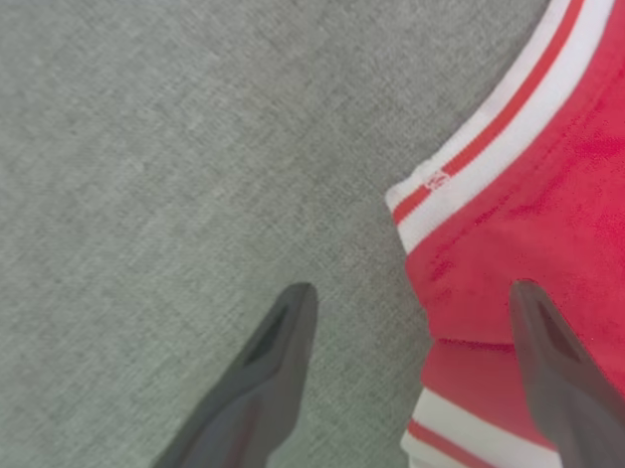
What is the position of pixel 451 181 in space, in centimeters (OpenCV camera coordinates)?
(3.6, -1.4, 12.4)

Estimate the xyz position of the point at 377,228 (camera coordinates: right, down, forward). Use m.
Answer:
(0.017, -0.002, 0.130)

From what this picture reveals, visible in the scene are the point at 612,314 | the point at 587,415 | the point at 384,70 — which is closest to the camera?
the point at 587,415

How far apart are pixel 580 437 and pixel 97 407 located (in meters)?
0.124

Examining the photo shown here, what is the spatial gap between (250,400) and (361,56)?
9.5cm

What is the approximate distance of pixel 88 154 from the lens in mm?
147

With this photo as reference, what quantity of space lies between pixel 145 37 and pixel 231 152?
4.0 cm

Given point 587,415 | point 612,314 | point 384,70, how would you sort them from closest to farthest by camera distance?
1. point 587,415
2. point 612,314
3. point 384,70

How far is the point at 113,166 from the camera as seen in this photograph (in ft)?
0.478

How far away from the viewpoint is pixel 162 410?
0.138 meters

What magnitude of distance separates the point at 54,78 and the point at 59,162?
0.024 metres

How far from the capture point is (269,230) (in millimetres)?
135

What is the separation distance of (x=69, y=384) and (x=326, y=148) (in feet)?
0.305

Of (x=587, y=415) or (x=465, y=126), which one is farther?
(x=465, y=126)

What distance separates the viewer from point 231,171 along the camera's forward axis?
0.139 metres

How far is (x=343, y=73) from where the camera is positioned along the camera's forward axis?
135mm

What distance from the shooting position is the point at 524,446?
103 mm

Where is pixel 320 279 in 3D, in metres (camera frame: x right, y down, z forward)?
(0.002, 0.012, 0.132)

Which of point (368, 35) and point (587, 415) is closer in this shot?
point (587, 415)

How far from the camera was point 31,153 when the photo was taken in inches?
5.95

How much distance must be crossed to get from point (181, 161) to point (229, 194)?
0.016 meters

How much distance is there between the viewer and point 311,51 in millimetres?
137

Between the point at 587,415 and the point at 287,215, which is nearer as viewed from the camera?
the point at 587,415
